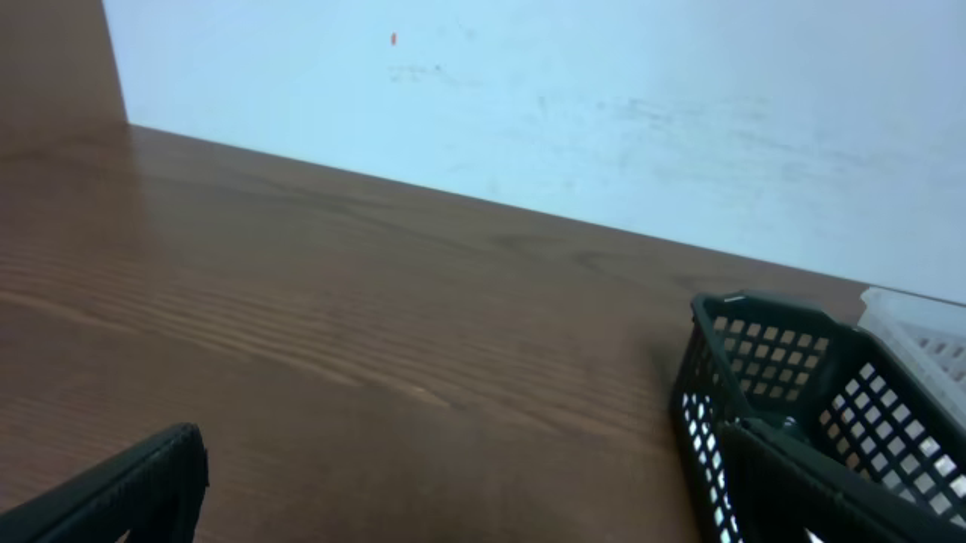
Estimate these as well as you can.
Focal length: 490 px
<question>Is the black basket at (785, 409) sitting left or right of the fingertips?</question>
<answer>right</answer>
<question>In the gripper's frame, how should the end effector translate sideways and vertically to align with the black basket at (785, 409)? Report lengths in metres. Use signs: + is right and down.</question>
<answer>0.220, 0.177</answer>
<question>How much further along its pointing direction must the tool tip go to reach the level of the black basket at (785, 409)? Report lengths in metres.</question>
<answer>0.208</answer>
